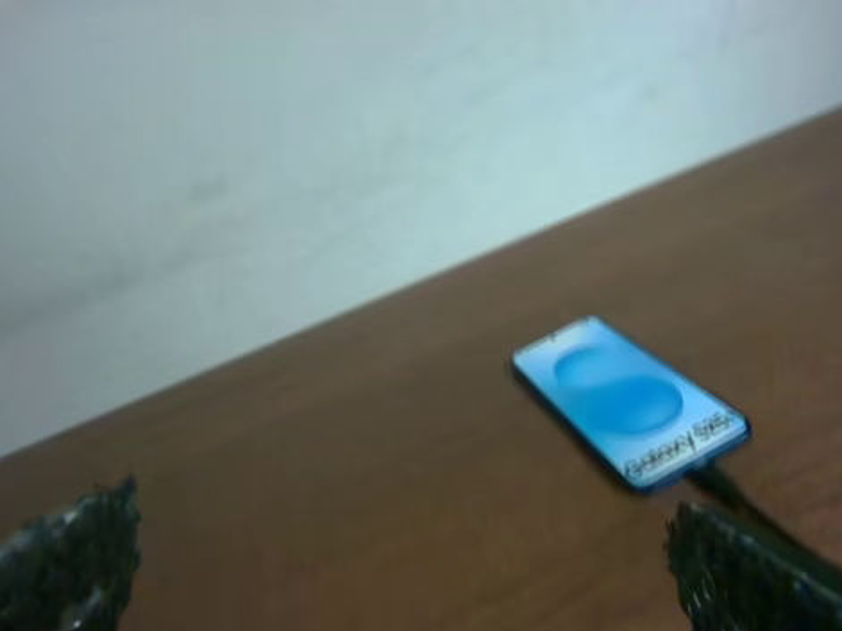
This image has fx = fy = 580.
Input: how far forward along the gripper's pointing direction is the phone relative to the finger tips
I need it in centimeters. Digits only.
Output: 21.0
Input: How far left/right must the TCP travel to sit in line with the phone? I need it in centimeters. Digits only. Positive means right.
Output: 13.6
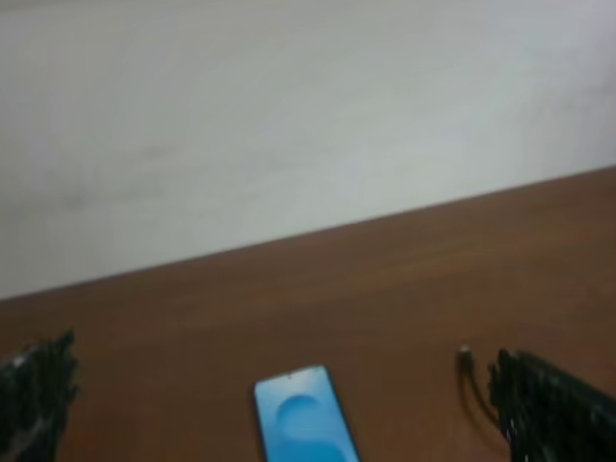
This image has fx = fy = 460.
Input: how far forward along the gripper's pointing direction is the phone relative to the finger tips
I need it in centimeters. Digits only.
Output: 22.0
Input: How far left/right must the TCP travel to sit in line with the phone? I need it in centimeters. Digits only. Use signs: + is right.
Output: 0.8
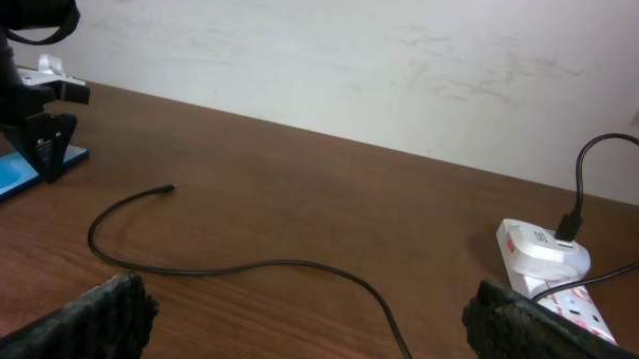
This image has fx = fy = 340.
Input: how far forward along the gripper's pointing direction is the white adapter at (546, 262) relative to the finger tips
I need it in centimeters. Digits only.
Output: 18.5
Input: How far left/right must the TCP travel to sit in line with the white adapter at (546, 262)? I need it in centimeters. Digits only. Positive means right.
Output: 22.0
